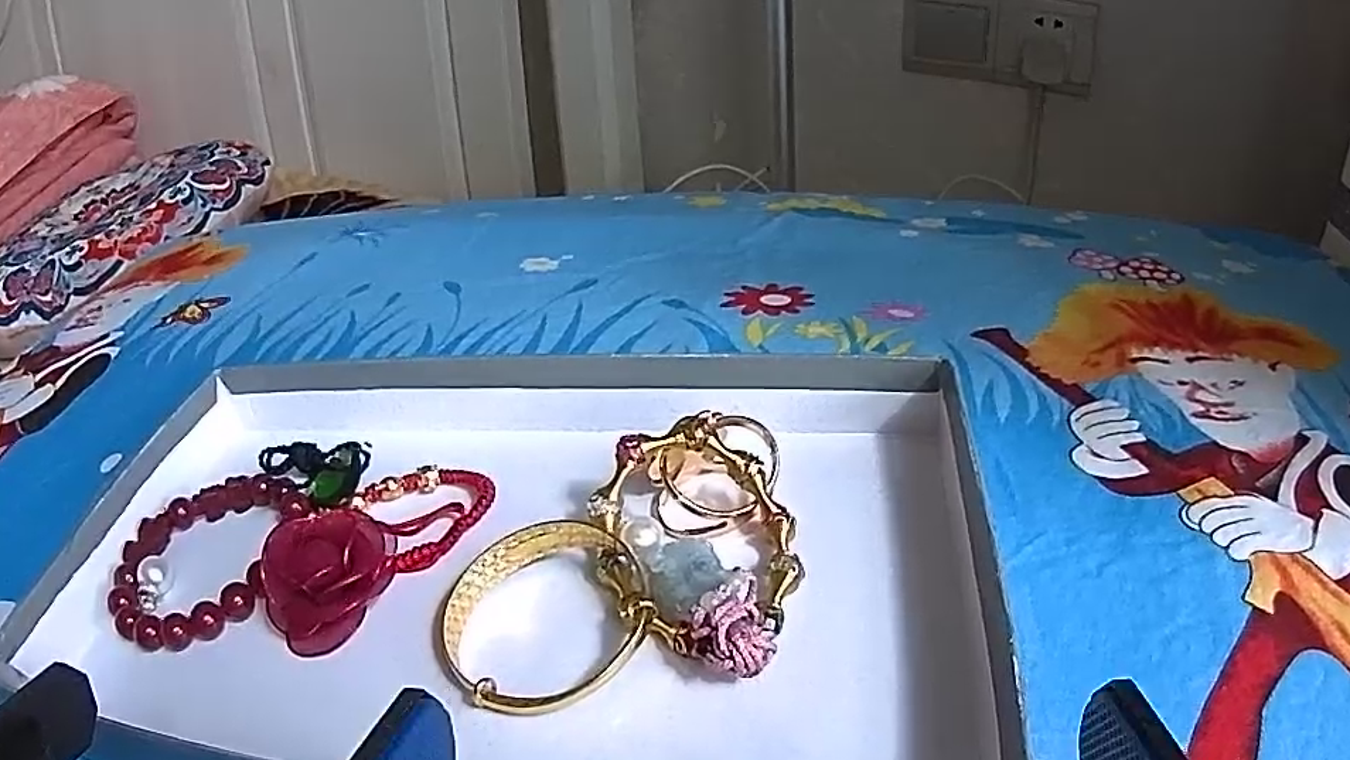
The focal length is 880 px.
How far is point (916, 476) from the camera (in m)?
0.29
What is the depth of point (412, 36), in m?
0.80
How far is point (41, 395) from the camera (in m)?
0.36
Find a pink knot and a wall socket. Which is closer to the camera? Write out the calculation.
Pink knot: pixel (729, 630), depth: about 21.5 cm
Wall socket: pixel (957, 29), depth: about 70.0 cm
Depths: 21.5 < 70.0
Closer: pink knot
